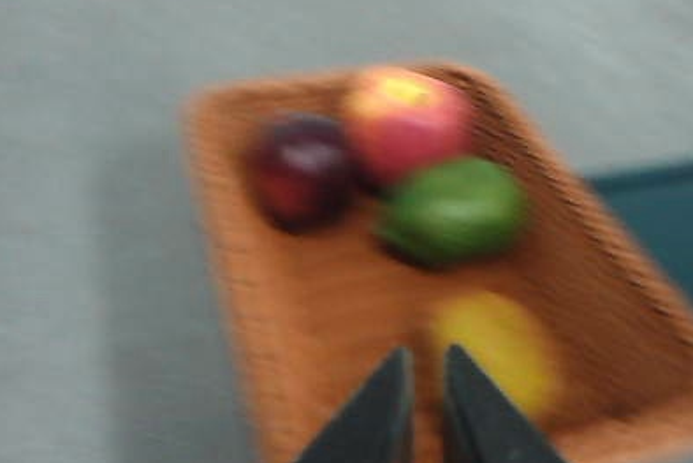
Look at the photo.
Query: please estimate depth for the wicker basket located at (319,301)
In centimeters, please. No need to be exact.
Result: 42 cm.
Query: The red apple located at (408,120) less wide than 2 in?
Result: no
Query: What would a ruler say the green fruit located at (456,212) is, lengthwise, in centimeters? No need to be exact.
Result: Roughly 8 cm at its longest.
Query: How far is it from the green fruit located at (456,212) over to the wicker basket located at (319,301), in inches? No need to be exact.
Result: Roughly 3 in.
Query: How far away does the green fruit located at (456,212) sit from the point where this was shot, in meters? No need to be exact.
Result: 0.42 m.
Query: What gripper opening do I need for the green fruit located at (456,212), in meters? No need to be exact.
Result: Maybe 0.05 m.
